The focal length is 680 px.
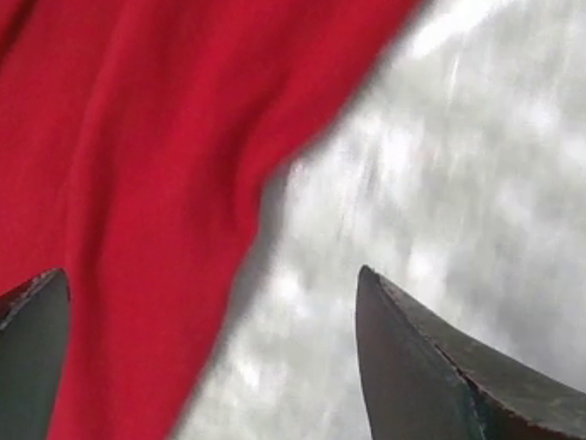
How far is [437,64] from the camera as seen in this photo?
0.221 metres

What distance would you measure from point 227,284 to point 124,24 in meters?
0.103

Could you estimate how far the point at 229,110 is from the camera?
0.238 metres

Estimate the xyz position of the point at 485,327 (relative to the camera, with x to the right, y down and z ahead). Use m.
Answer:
(0.063, 0.035, 0.229)

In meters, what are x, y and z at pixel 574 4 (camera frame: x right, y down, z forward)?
(0.083, -0.064, 0.205)

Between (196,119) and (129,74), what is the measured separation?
32mm

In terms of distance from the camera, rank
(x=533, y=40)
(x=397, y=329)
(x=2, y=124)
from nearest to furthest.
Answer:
(x=397, y=329) → (x=533, y=40) → (x=2, y=124)

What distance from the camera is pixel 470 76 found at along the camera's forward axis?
0.716 ft

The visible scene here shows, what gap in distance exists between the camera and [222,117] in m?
0.239

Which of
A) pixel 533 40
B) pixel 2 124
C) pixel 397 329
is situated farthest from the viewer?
pixel 2 124

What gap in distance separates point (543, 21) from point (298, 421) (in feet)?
0.537

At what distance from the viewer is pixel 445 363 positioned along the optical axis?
95mm

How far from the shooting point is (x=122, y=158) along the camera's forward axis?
0.849 ft

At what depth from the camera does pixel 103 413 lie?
0.932ft

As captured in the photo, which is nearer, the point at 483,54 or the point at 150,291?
the point at 483,54

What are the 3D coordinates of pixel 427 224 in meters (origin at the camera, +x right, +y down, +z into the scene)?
(0.044, 0.001, 0.231)

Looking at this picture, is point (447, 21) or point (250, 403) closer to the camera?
point (447, 21)

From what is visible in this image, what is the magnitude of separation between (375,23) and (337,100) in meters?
0.028

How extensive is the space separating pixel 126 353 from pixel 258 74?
0.412ft

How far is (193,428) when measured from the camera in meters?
0.279

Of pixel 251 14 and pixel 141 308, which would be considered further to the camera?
pixel 141 308

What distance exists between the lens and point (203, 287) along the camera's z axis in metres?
0.255

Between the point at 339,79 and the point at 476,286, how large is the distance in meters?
0.082
